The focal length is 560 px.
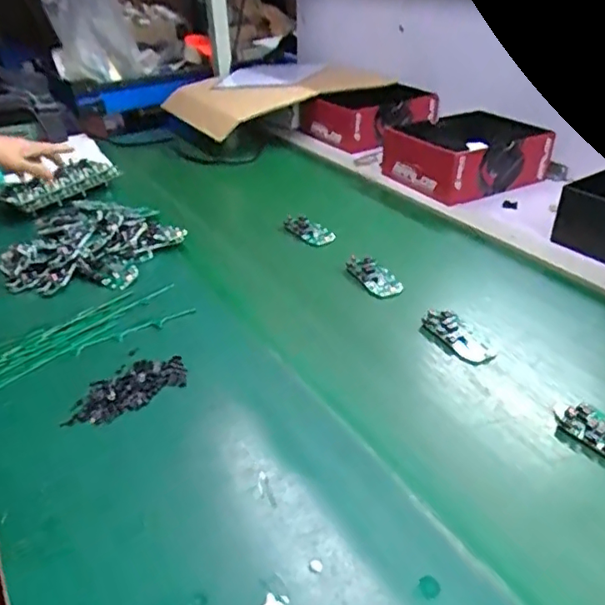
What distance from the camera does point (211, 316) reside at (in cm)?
67.9

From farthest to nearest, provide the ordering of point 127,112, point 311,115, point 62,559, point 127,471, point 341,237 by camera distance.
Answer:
point 127,112, point 311,115, point 341,237, point 127,471, point 62,559

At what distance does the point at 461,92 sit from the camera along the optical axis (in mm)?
1356

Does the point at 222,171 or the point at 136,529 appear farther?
the point at 222,171

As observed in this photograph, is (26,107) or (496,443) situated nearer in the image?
(496,443)

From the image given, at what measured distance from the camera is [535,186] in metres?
0.98

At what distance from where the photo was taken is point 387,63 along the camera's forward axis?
1.33m

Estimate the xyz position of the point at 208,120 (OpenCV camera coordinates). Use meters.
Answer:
(-0.245, -0.475, 1.470)

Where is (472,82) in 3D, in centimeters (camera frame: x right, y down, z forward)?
(40.4, -52.4, 134.4)

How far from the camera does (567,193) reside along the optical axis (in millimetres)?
793

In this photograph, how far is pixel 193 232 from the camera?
33.56 inches

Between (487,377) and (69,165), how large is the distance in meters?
0.84

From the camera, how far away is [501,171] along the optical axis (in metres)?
0.96

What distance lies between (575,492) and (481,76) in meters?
1.13

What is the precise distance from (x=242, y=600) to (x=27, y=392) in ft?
1.11

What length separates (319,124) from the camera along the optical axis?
1223 mm

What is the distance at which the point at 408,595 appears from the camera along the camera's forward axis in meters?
0.39

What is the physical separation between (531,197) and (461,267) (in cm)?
22.6

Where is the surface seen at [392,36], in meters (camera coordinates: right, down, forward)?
(0.205, -0.610, 1.290)

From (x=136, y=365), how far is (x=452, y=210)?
22.65 inches

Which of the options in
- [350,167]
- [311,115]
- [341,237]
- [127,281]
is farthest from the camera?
[311,115]

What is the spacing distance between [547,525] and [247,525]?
233mm

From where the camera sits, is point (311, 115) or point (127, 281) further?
point (311, 115)
